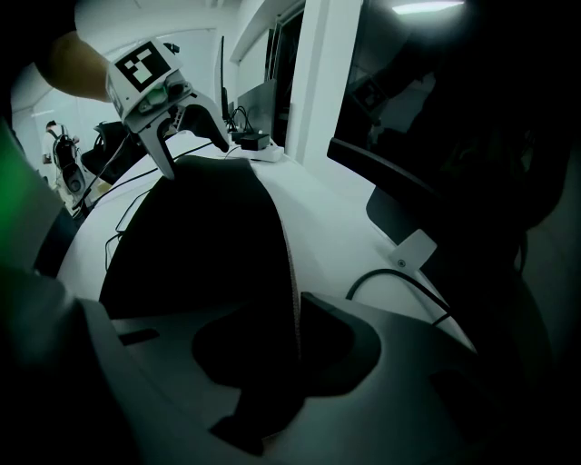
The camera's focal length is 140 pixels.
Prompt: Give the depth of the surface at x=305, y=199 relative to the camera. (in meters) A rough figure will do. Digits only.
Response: 0.26

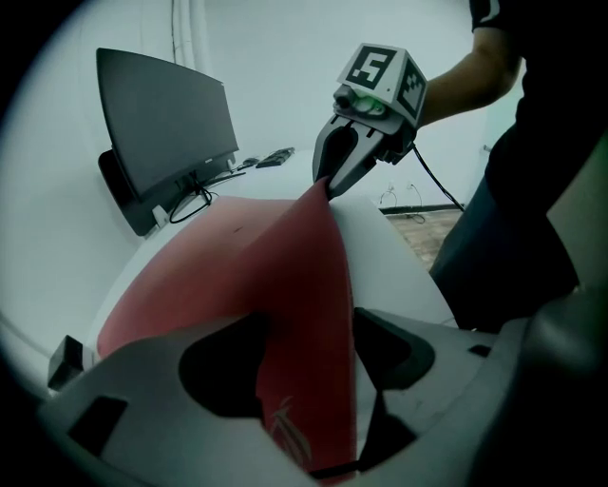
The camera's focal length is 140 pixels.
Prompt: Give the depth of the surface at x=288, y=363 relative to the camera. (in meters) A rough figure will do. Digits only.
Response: 0.09

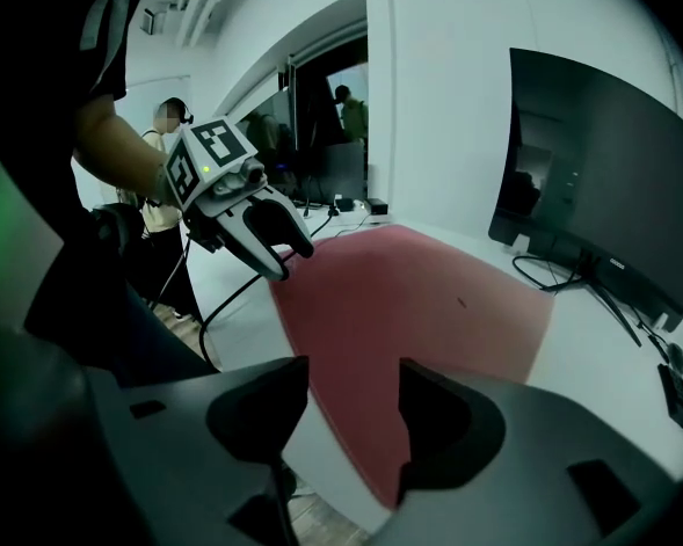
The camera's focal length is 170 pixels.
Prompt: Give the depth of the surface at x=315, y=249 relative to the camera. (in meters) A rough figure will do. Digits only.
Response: 0.40

